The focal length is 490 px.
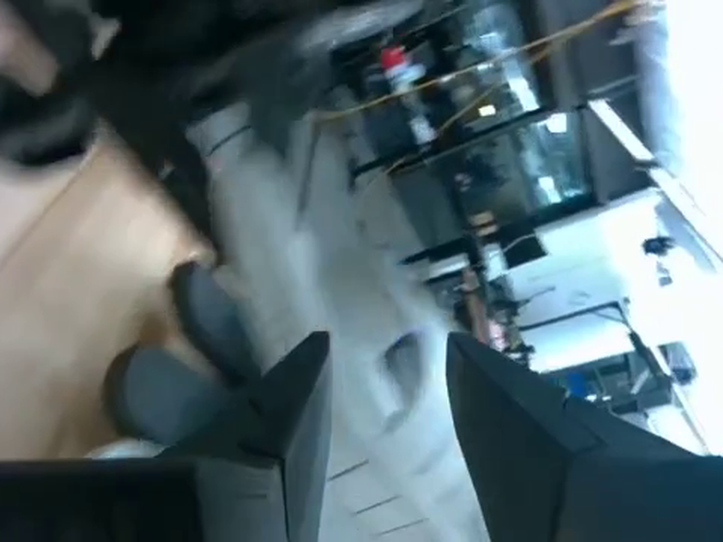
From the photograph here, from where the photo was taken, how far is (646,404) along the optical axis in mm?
4535

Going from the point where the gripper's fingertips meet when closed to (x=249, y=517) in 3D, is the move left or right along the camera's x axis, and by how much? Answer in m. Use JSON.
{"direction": "left", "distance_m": 0.020}

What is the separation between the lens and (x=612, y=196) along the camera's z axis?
501.5 centimetres

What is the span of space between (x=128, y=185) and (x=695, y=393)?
17.552ft

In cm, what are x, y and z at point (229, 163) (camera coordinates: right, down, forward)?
(-5.1, -4.1, 18.7)

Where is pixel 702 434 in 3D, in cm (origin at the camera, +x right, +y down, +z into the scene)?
(308.5, 147.8, 445.3)

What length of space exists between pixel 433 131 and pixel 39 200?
4637 mm

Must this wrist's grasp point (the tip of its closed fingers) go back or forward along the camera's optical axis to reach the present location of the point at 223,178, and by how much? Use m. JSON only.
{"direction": "forward", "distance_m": 0.079}

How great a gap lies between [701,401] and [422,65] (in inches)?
156.30

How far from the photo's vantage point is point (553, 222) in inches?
202.21

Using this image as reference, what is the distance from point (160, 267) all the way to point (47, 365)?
7.41 inches

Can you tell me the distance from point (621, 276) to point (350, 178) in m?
2.920

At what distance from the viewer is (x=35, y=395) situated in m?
0.377

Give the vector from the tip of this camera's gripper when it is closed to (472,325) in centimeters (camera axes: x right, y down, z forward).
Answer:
(83.9, 40.3, 368.1)

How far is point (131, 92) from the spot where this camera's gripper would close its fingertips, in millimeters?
139

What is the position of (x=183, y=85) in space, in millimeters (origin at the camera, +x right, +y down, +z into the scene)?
(-65, -68, 176)

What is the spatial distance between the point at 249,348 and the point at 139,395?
16.8 cm

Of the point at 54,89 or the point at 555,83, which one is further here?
the point at 555,83

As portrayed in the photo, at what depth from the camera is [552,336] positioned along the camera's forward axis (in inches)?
174.83

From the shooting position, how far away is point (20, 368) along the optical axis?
0.373 metres

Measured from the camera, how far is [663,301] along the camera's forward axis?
15.888 ft

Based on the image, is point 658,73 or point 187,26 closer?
point 187,26

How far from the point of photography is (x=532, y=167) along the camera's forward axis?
494.2 cm

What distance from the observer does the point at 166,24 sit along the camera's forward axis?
0.169 meters

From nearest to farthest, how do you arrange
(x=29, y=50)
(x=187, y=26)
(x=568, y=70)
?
(x=187, y=26) < (x=29, y=50) < (x=568, y=70)

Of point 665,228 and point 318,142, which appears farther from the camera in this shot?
point 665,228

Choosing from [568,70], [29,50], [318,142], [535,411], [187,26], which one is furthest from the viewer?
[568,70]
